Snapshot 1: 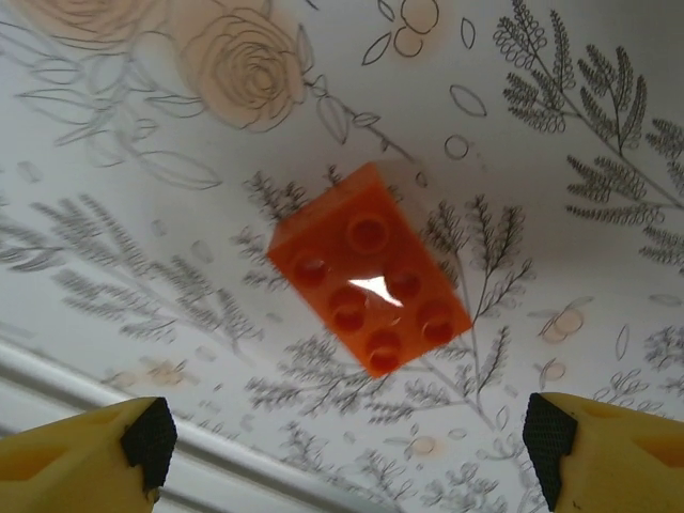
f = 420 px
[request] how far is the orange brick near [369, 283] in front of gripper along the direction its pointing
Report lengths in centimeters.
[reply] 1.9
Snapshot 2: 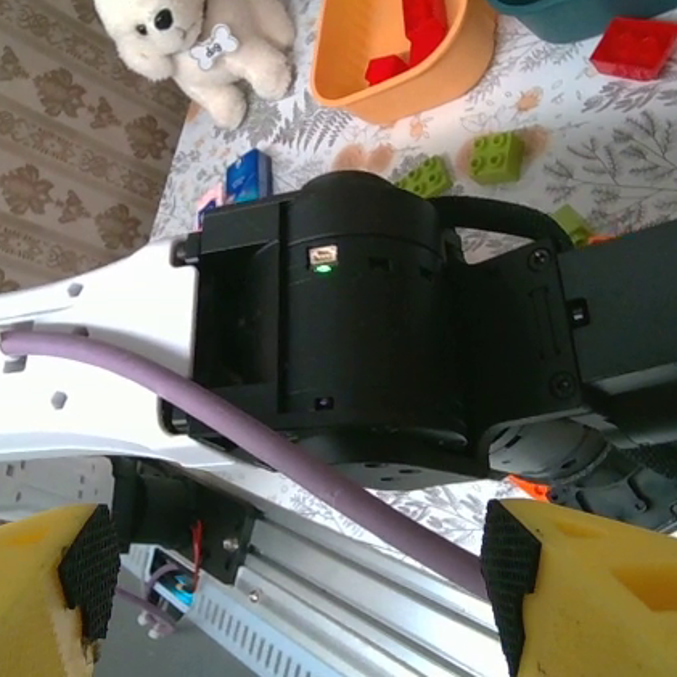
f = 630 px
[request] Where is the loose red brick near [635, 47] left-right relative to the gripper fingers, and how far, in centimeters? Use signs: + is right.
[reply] 22.2
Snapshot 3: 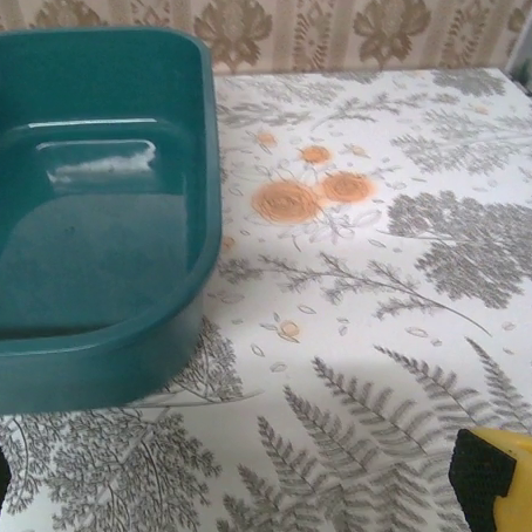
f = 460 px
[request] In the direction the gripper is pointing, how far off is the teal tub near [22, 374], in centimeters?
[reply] 4.6
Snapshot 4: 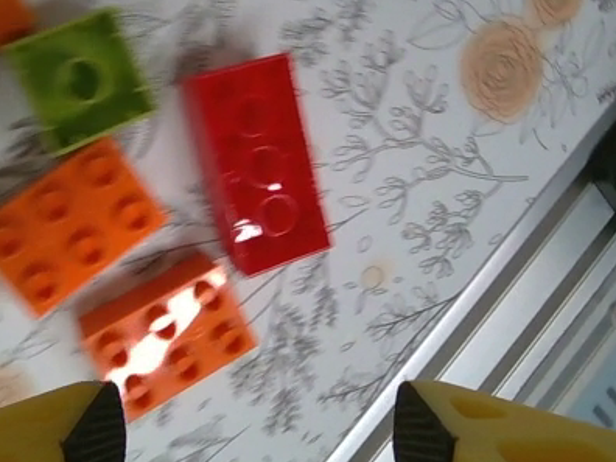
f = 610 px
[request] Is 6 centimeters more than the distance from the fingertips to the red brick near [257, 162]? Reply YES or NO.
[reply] NO
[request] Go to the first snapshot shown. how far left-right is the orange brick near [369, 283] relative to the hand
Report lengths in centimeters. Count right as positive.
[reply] 0.5
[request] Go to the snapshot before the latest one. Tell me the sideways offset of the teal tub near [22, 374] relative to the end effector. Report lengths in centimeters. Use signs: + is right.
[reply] -6.3
